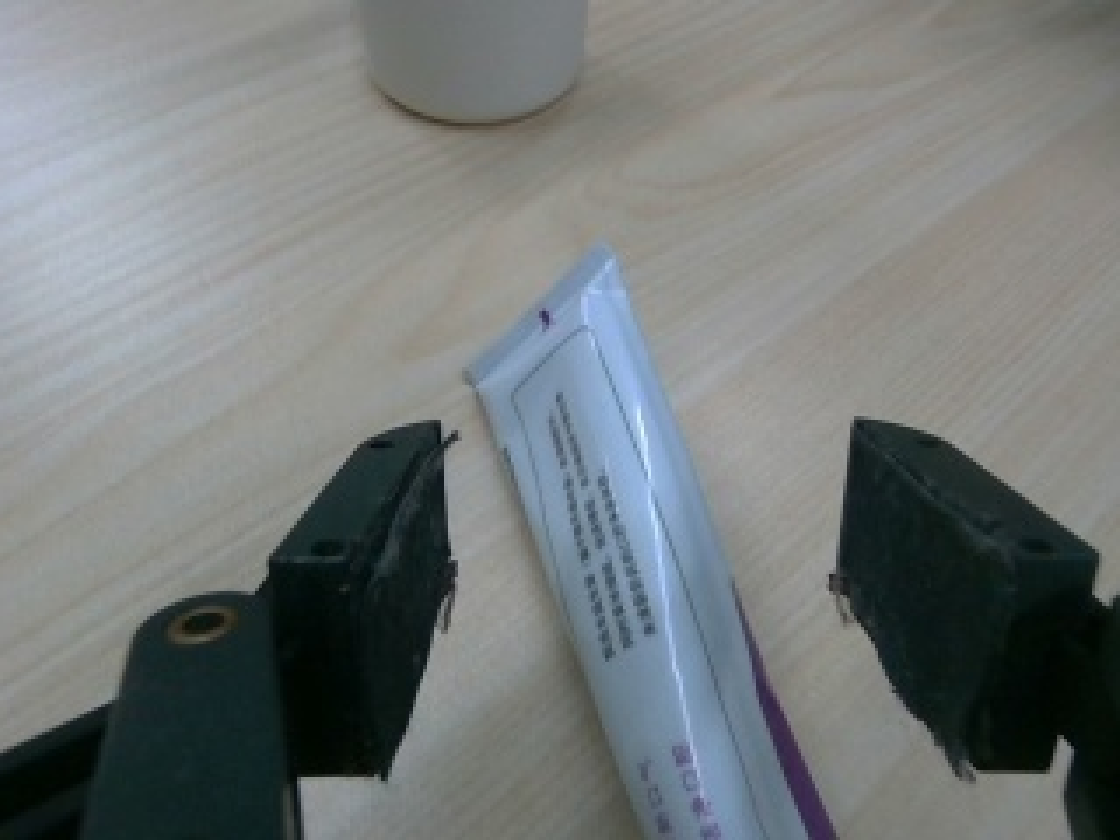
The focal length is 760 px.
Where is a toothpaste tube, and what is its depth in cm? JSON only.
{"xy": [715, 771], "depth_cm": 10.4}
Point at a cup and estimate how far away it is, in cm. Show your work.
Pixel: (477, 61)
Edges: (369, 61), (579, 61)
Size in the image = 579 - 369 = 210 px
Real size ~ 6.2 cm
Depth = focal length * real size / size in the image = 760 * 6.2 / 210 = 22.4 cm
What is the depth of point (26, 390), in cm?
16.6
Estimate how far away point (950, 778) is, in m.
0.132
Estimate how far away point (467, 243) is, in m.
0.200
